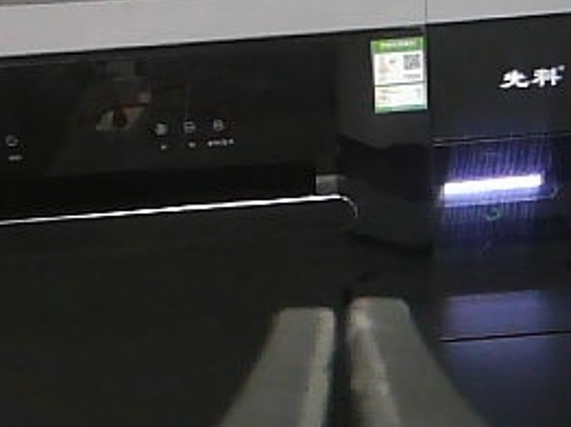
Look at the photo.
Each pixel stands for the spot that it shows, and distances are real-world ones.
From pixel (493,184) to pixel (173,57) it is 299 mm.
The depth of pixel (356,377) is 104 mm.
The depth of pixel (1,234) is 942 mm.
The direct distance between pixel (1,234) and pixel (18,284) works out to 61 mm.
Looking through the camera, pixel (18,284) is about 982 mm away.
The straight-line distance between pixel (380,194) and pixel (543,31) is 201 mm.
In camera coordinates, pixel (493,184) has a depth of 947 mm.
